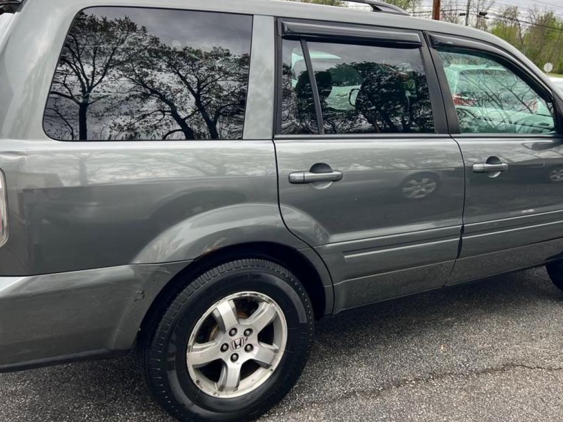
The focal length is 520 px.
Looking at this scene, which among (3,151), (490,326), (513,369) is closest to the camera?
(3,151)

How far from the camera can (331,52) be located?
2.45m

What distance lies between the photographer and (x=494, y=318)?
340 centimetres

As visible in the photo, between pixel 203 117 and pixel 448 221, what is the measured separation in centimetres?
141

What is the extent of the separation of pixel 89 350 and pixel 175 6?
4.66 ft

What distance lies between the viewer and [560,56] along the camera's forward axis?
44865 millimetres

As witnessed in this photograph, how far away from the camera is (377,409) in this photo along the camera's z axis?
247cm

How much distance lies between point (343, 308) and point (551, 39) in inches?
1962

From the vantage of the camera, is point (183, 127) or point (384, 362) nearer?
point (183, 127)

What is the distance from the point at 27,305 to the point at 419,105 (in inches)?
79.0

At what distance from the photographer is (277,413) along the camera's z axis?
2476 millimetres

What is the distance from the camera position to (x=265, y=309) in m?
2.33

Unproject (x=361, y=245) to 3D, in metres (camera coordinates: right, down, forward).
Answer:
(0.39, 0.17, 2.51)

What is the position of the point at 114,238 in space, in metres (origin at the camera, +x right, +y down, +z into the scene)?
(-0.62, 0.10, 1.96)

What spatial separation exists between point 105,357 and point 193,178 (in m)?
0.80

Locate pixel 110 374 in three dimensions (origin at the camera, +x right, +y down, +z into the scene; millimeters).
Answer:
(-884, 848, 2787)

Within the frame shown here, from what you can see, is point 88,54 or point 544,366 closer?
point 88,54

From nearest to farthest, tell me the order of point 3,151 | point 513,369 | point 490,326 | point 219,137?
point 3,151
point 219,137
point 513,369
point 490,326

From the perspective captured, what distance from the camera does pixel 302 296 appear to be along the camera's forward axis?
2.40m

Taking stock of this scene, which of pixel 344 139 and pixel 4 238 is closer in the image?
pixel 4 238

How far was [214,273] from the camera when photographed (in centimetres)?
217

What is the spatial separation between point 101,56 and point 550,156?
8.31 feet

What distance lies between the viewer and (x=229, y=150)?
2147mm
